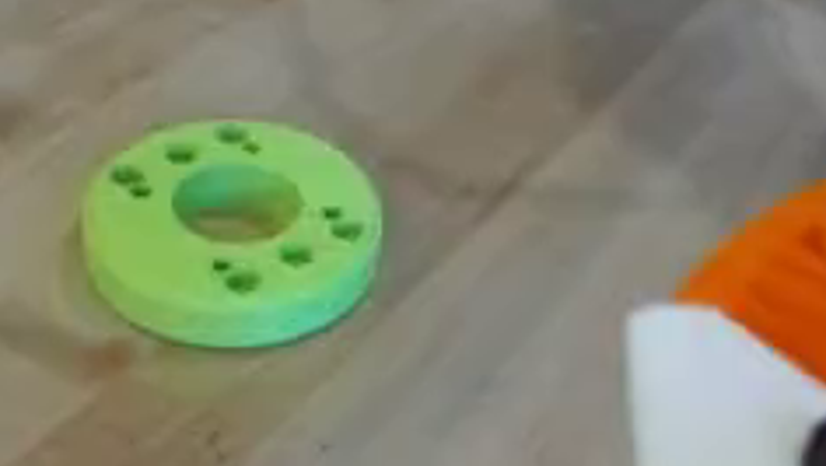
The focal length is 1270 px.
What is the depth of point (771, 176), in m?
0.485
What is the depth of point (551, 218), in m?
0.439
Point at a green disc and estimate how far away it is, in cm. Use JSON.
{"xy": [232, 211], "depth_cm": 40.6}
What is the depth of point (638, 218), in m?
0.448
